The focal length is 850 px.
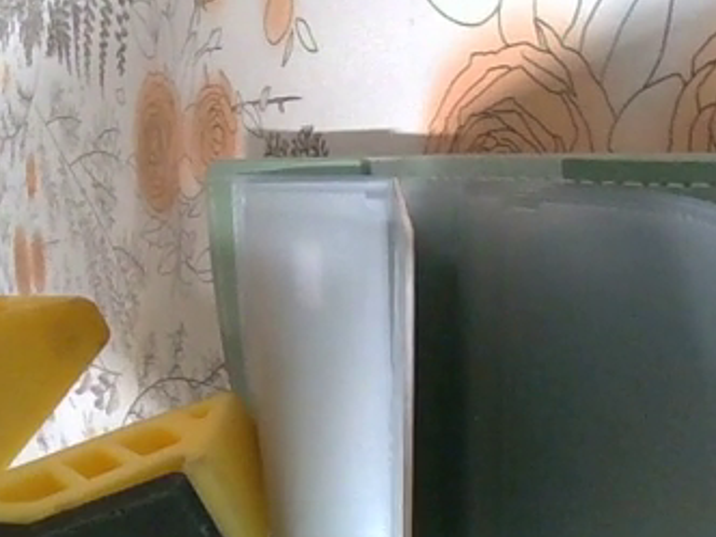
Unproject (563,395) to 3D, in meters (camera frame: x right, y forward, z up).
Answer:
(0.024, 0.095, -0.015)

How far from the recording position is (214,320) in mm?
213

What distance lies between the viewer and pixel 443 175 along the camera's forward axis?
0.121 metres

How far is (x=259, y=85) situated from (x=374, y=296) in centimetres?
7.4

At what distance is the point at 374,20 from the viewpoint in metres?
0.145

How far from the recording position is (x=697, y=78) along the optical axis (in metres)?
0.091

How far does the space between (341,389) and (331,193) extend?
0.032 meters

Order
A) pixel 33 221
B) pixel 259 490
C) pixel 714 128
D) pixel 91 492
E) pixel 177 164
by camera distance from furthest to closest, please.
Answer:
pixel 33 221 > pixel 177 164 > pixel 259 490 > pixel 91 492 > pixel 714 128

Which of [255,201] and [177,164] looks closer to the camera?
[255,201]

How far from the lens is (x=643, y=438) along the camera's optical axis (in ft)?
0.280

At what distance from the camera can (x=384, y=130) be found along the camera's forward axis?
0.471 ft

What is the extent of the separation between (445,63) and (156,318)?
150mm

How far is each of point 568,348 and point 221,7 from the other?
0.137 m

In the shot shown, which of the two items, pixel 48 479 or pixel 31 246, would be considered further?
pixel 31 246

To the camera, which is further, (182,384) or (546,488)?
(182,384)

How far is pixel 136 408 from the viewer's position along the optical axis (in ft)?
0.900

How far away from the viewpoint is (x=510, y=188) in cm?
10.6

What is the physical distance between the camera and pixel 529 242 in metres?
0.100

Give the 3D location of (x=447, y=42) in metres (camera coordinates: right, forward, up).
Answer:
(0.013, 0.128, 0.034)

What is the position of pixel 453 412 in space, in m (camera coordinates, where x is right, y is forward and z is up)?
(0.013, 0.112, -0.020)

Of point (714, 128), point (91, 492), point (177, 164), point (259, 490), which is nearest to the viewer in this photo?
point (714, 128)

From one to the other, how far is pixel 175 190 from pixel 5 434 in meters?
0.081

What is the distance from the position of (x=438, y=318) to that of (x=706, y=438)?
0.044m
